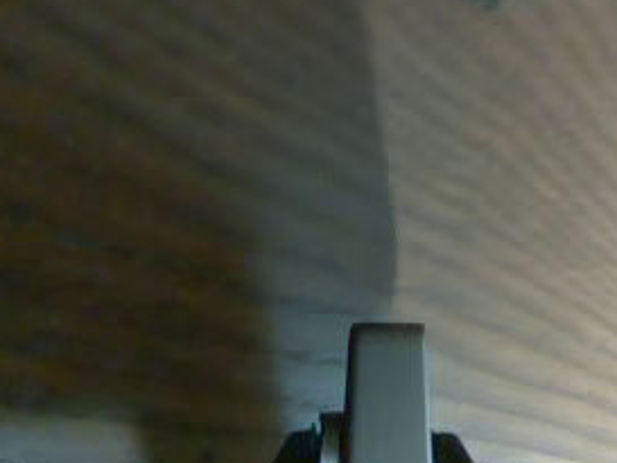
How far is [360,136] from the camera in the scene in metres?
0.091

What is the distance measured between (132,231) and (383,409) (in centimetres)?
3.4

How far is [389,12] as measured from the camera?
3.31 inches

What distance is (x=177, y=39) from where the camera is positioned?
72 millimetres

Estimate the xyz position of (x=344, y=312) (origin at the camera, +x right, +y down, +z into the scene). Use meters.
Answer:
(0.005, 0.011, 0.105)

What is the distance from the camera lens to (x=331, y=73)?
0.274 ft

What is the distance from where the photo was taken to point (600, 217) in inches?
5.22

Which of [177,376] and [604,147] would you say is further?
[604,147]

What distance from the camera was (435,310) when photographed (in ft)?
0.382

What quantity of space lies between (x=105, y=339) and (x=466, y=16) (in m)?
0.058

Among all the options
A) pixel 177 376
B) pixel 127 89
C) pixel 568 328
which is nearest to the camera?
pixel 127 89

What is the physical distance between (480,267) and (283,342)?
3.7 cm

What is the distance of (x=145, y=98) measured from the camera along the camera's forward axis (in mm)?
73

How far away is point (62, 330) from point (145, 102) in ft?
0.085

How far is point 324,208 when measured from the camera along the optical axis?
0.305 feet

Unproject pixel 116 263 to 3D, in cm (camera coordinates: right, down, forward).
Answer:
(-2.0, 0.3, 8.0)

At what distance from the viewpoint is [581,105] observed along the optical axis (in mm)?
113

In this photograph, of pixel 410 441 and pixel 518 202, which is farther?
pixel 518 202

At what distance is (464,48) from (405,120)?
1.2cm

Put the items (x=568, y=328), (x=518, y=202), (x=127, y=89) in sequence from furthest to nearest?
(x=568, y=328), (x=518, y=202), (x=127, y=89)

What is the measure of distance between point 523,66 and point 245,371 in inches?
2.24

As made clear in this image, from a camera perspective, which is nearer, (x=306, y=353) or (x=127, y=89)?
(x=127, y=89)

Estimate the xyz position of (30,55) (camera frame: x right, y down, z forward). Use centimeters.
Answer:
(-2.4, -1.5, 6.6)
